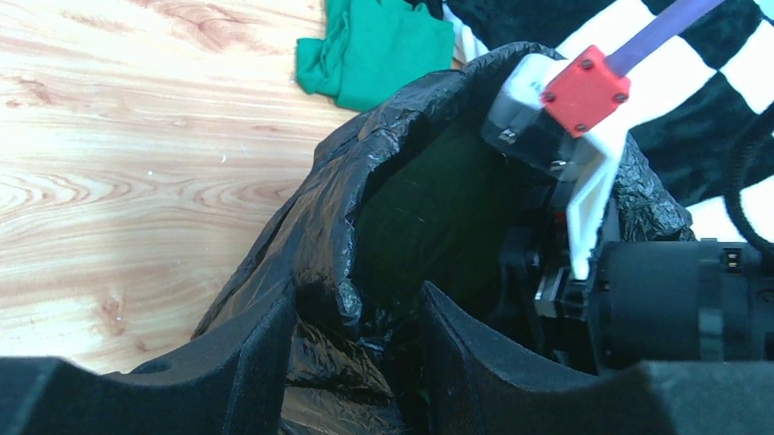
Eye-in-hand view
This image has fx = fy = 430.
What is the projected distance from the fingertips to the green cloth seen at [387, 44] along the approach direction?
roughly 15.8 inches

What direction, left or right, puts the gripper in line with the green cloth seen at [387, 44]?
right

